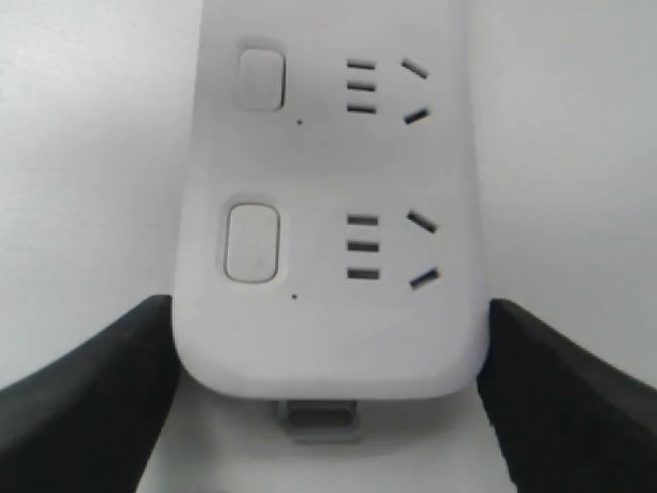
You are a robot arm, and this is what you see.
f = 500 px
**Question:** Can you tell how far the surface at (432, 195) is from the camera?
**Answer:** 11.1 cm

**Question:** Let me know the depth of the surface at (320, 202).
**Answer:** 10.5 cm

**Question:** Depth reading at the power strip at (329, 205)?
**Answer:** 10.5 cm

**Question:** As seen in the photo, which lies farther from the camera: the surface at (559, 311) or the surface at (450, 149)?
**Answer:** the surface at (559, 311)

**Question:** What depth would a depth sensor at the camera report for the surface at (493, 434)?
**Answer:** 12.5 cm

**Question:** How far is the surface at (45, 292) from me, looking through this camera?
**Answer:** 12.0 cm

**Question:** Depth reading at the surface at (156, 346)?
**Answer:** 10.7 cm

